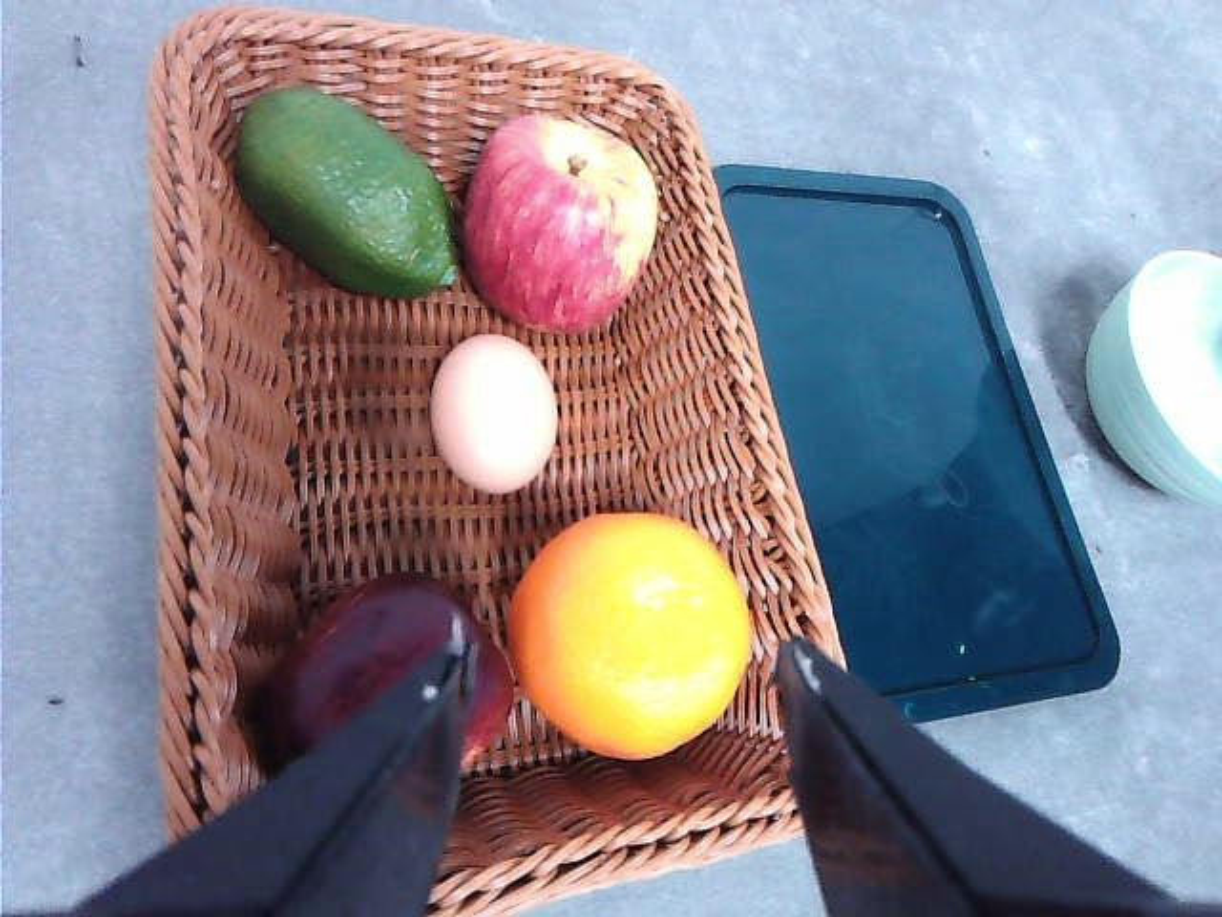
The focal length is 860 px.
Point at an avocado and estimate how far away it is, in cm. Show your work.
Pixel: (346, 191)
Opposite edges: (302, 258), (395, 136)
Span in the image = √((395 − 302)² + (258 − 136)²) = 153 px
Actual span ≈ 5.4 cm
Depth = focal length × actual span / span in the image = 860 × 5.4 / 153 = 30.4 cm
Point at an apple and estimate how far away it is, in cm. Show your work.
Pixel: (558, 222)
Opposite edges: (521, 321), (594, 126)
Span in the image = √((594 − 521)² + (321 − 126)²) = 208 px
Actual span ≈ 7.6 cm
Depth = focal length × actual span / span in the image = 860 × 7.6 / 208 = 31.4 cm
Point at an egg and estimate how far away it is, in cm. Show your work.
Pixel: (493, 411)
Opposite edges: (493, 335), (493, 493)
Span in the image = 493 − 335 = 158 px
Actual span ≈ 5.6 cm
Depth = focal length × actual span / span in the image = 860 × 5.6 / 158 = 30.5 cm
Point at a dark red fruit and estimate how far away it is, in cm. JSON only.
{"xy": [373, 652], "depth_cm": 23.1}
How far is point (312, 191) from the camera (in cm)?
29.0
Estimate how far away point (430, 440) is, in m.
0.323
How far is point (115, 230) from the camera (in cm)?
32.2
